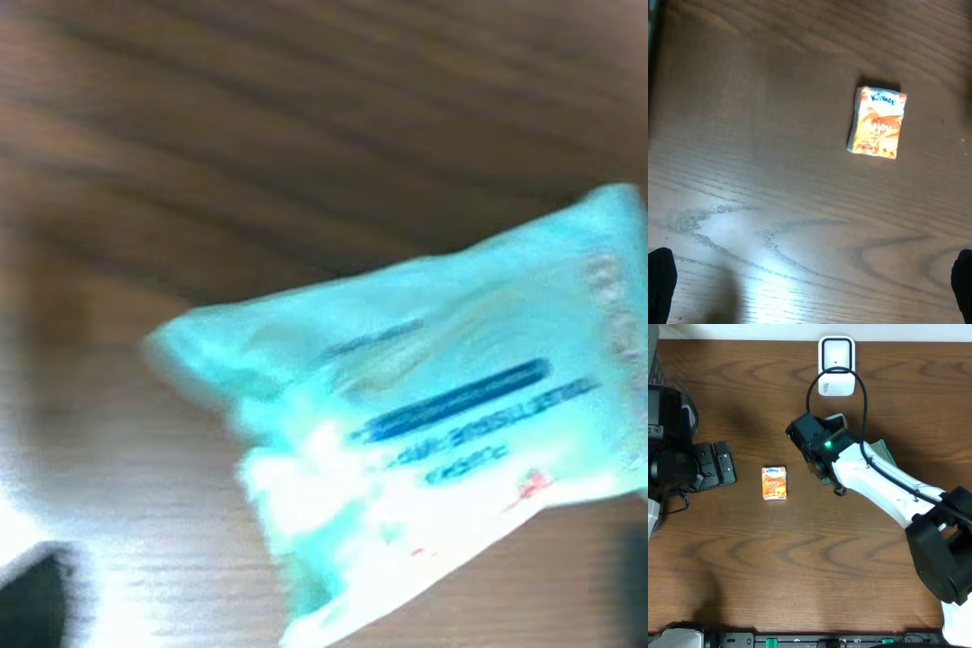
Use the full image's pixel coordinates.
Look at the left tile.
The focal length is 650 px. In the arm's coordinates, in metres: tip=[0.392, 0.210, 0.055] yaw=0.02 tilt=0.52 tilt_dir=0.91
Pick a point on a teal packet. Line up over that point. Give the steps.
Teal packet: pixel (464, 429)
Where the gripper would land: (241, 495)
Offset right in the picture ≈ 0.047 m
Offset up in the picture ≈ 0.016 m
Picture right, in the arm's axes = (cos(yaw), sin(yaw)) = (cos(0.02), sin(0.02)) = (1.000, 0.020)
Picture up, in the arm's axes = (-sin(yaw), cos(yaw)) = (-0.020, 1.000)
Move = offset right × picture right + offset up × picture up = 0.047 × (1.000, 0.020) + 0.016 × (-0.020, 1.000) = (0.047, 0.017) m
Goal = tip + move = (0.392, 0.210) + (0.047, 0.017) = (0.439, 0.227) m
Length of the move = √(0.047² + 0.017²) = 0.050 m
Lined up already (within 0.02 m)? 0.050 ≥ 0.02, so no
